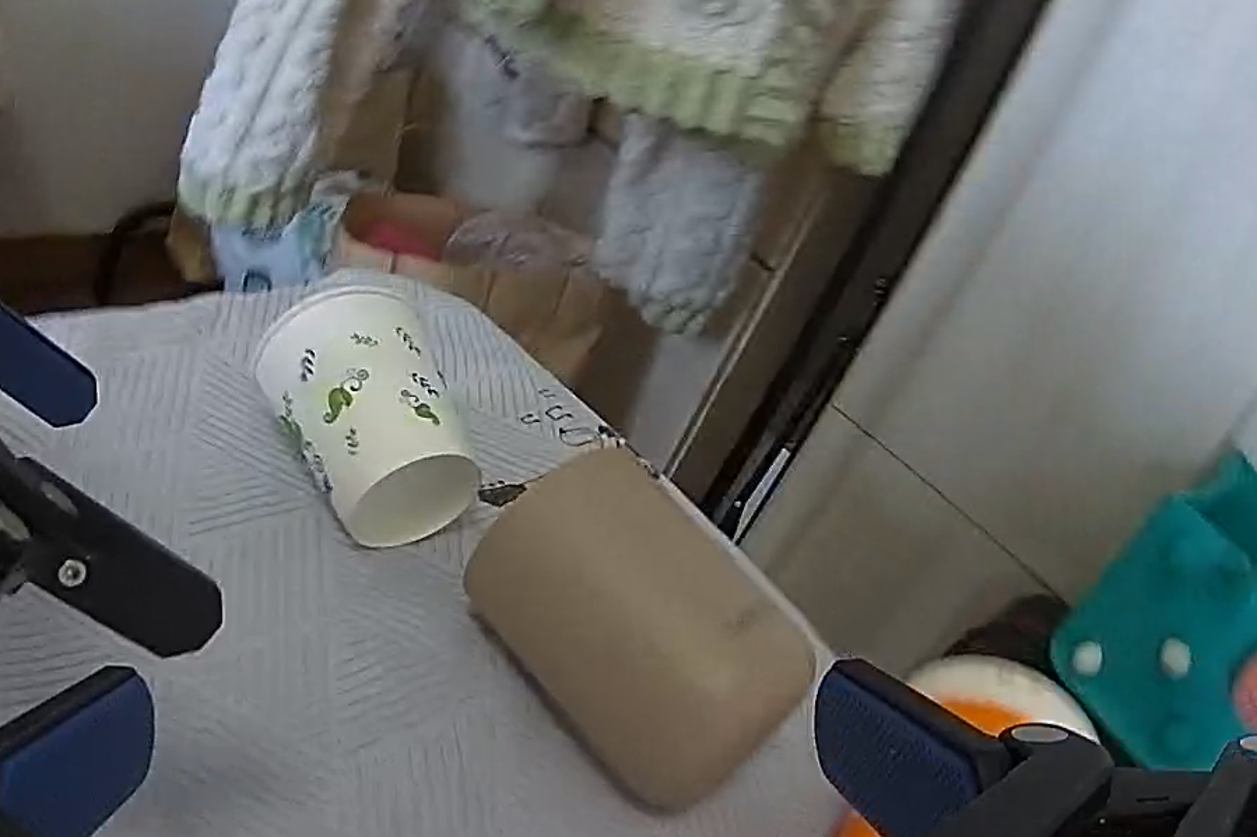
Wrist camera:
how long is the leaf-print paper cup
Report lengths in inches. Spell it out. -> Four inches
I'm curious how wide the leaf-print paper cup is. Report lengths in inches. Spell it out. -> Two inches
